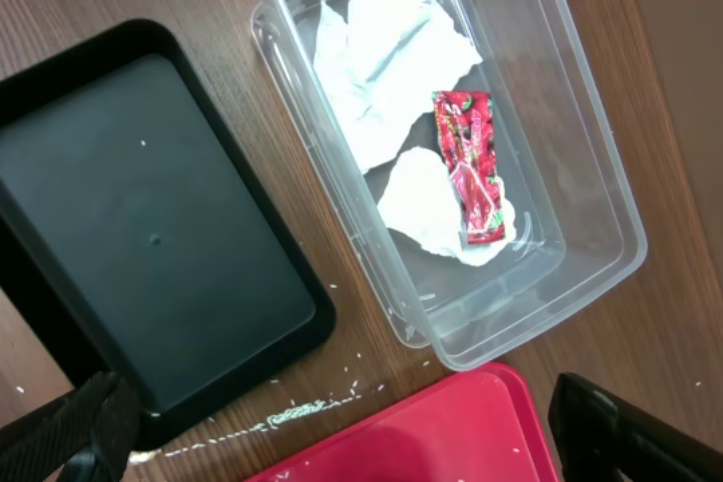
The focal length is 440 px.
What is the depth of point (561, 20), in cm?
30.3
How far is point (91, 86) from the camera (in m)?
0.326
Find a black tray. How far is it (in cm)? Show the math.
Pixel: (82, 168)
Edges: (24, 71), (224, 405)
Span in the image = √((224 − 24)² + (405 − 71)²) = 389 px
Real span ≈ 28.4 cm
Depth = focal length × real span ÷ span in the image = 440 × 28.4 ÷ 389 = 32.1 cm
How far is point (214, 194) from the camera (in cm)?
35.1
